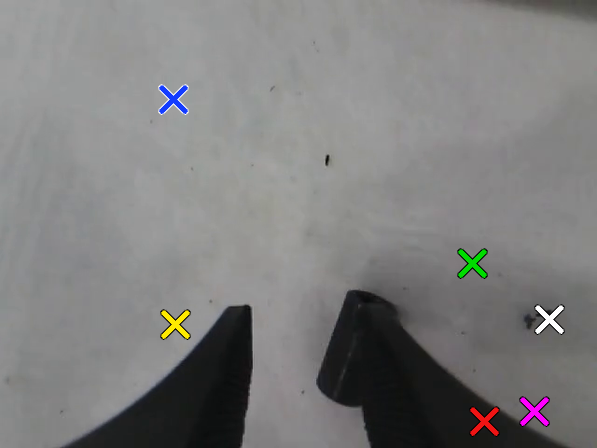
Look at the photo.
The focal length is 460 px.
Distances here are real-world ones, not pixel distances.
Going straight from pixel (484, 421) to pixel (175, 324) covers 142 mm.
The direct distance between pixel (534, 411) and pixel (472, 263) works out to 53 mm.
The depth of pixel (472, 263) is 157 mm.
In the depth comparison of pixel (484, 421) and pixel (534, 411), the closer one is pixel (484, 421).
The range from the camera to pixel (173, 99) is 181 mm.
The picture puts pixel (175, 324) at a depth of 184 mm.
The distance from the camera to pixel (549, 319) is 152 mm.
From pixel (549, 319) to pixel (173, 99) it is 157 mm.
